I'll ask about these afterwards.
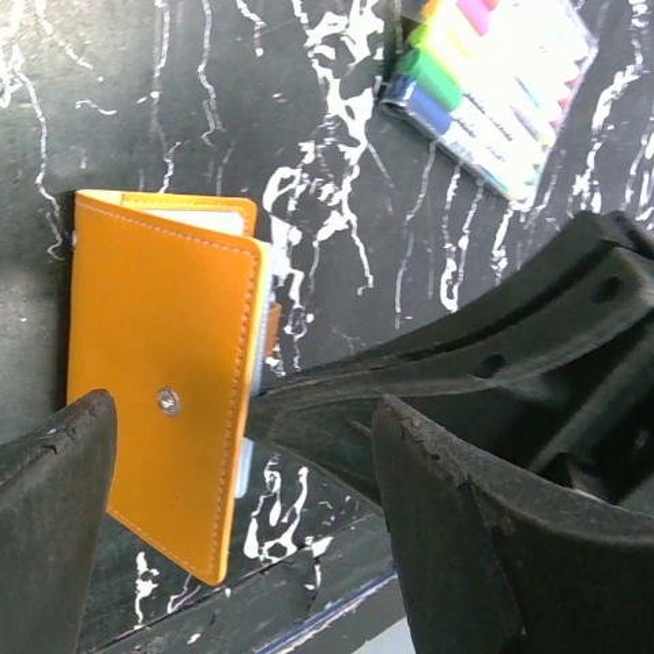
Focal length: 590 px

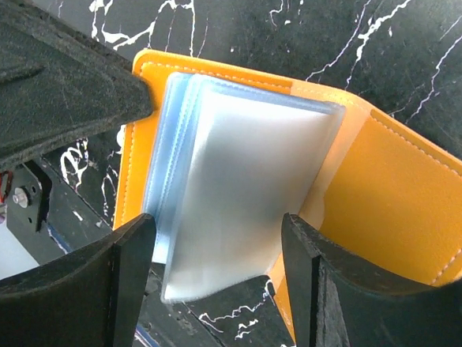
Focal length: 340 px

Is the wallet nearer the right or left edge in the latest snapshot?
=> Right
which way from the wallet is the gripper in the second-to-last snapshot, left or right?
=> Right
